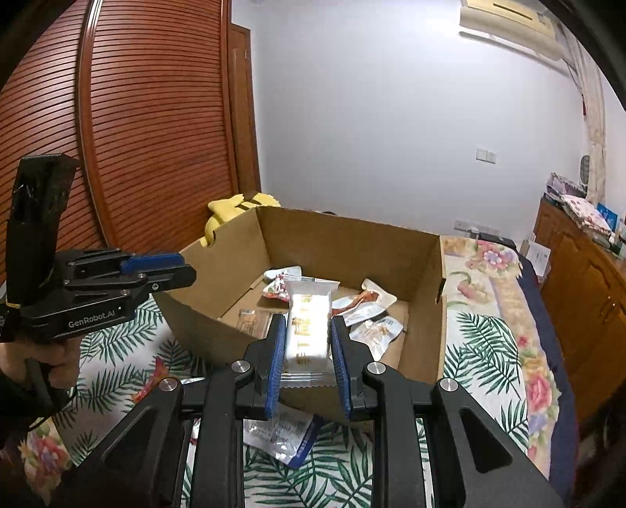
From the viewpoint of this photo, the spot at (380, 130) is 1600 millimeters away.
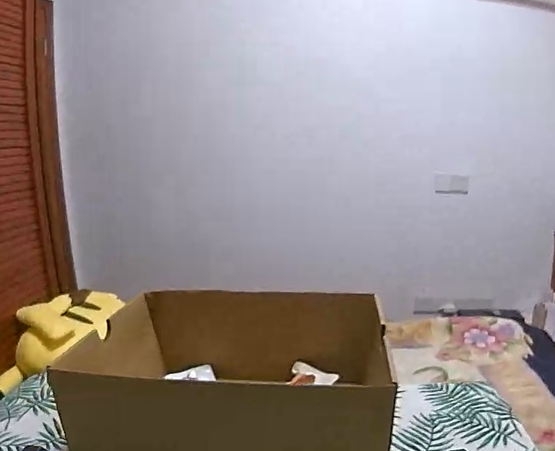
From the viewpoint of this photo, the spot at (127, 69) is 2149 millimeters away.
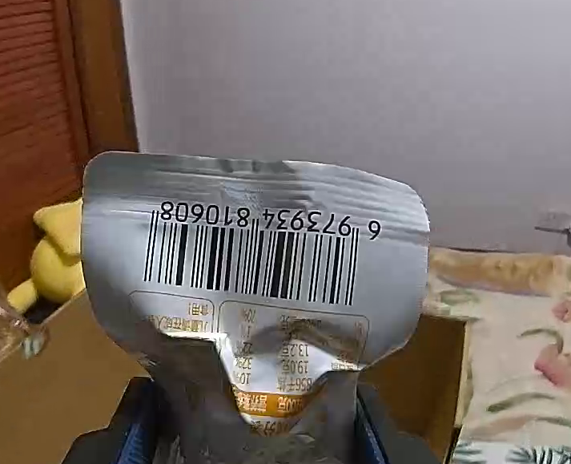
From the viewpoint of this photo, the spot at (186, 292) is 90 millimeters away.
